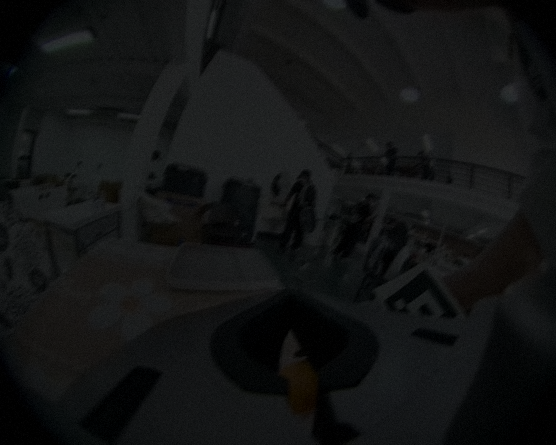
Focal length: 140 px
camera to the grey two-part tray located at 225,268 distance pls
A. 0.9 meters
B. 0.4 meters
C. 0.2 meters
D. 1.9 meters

B

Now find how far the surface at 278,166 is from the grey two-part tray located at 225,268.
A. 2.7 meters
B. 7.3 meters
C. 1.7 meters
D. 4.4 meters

A

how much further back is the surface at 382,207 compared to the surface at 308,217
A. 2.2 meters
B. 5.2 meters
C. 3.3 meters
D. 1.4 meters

D

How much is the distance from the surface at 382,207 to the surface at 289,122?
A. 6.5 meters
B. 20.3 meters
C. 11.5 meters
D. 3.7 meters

D

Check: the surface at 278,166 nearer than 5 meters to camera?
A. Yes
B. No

A

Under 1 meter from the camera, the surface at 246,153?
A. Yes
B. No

B

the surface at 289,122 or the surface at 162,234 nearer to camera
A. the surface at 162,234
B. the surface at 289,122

A

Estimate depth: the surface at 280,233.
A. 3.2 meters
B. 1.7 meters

A

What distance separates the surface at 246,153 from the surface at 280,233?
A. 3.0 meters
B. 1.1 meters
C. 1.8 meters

C

